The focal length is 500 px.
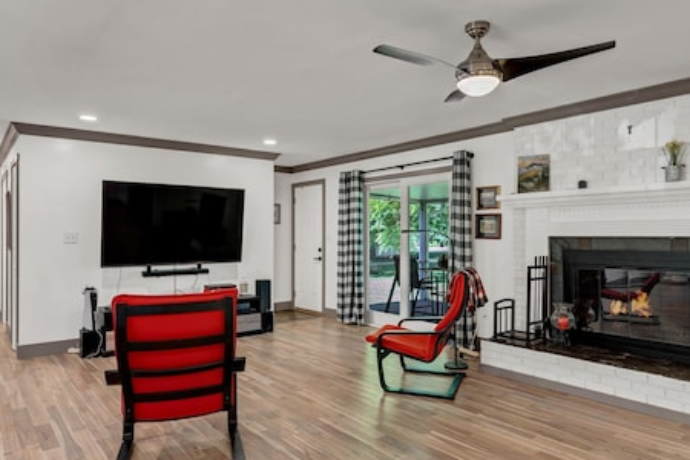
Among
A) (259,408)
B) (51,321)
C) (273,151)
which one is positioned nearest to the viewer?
(259,408)

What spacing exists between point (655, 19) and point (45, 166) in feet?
19.5

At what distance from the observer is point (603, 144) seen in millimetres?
4583

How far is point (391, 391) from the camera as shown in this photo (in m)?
4.24

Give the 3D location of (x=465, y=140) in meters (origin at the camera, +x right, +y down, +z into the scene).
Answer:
(1.45, -1.08, 6.01)

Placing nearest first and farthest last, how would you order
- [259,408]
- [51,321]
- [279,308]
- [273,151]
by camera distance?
[259,408]
[51,321]
[273,151]
[279,308]

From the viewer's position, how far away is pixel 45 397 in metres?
4.18

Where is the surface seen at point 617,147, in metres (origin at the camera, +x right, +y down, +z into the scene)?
(2.46, -0.74, 4.49)

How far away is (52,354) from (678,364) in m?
6.23

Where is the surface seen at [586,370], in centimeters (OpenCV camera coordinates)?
(201, 117, 410)

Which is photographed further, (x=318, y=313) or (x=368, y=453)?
(x=318, y=313)

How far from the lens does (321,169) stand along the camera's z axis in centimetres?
839

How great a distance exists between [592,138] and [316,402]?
346 cm

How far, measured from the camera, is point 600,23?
2.96 meters

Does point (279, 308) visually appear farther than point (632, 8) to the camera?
Yes

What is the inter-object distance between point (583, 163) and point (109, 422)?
460cm

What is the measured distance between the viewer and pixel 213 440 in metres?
3.31

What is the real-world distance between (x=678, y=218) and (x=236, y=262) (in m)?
5.25

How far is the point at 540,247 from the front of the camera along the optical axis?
5.00 meters

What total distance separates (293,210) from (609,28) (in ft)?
21.2

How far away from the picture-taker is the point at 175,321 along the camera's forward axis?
112 inches

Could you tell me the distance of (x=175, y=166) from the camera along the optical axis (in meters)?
6.63

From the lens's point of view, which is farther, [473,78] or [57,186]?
[57,186]
